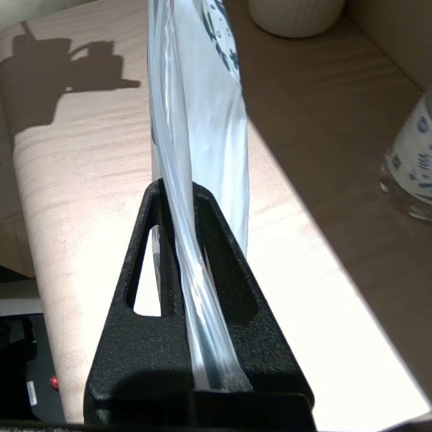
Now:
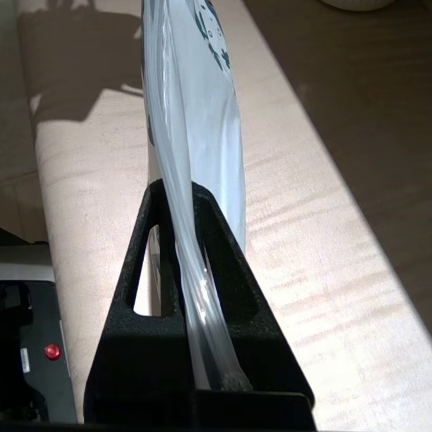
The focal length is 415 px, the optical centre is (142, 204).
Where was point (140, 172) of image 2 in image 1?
[111, 199]
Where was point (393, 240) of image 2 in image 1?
[342, 239]
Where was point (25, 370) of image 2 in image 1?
[33, 403]
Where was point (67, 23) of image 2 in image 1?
[40, 71]
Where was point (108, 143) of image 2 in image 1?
[81, 175]
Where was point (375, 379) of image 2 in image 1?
[332, 367]
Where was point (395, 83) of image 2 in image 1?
[337, 99]
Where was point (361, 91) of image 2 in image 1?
[306, 108]
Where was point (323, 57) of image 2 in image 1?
[271, 81]
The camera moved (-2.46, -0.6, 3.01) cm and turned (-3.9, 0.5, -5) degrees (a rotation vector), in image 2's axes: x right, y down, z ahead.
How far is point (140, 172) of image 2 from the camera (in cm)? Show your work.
Same point in image 1: (111, 199)
Lens distortion: small
With the camera's turn undone = (111, 199) rotated by (3.9, -0.5, 5) degrees = (109, 168)
Parallax in x = 109 - 140 = -31 px
Pixels from centre = 109 - 142 = -33 px
Depth = (focal length * move right - pixels from centre * move ahead) / parallax = (415 * (-2.46) - (-33) * 3.01) / (-31) = (-1020.9 - (-99.33)) / (-31) = -921.57 / (-31) = 29.7 cm
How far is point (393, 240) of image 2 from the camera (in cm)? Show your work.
Same point in image 1: (342, 239)
Lens distortion: small
With the camera's turn undone = (342, 239) rotated by (3.9, -0.5, 5) degrees = (334, 228)
Parallax in x = 334 - 393 = -59 px
Pixels from centre = 334 - 142 = 192 px
Depth = (focal length * move right - pixels from centre * move ahead) / parallax = (415 * (-2.46) - 192 * 3.01) / (-59) = (-1020.9 - 577.92) / (-59) = -1598.82 / (-59) = 27.1 cm
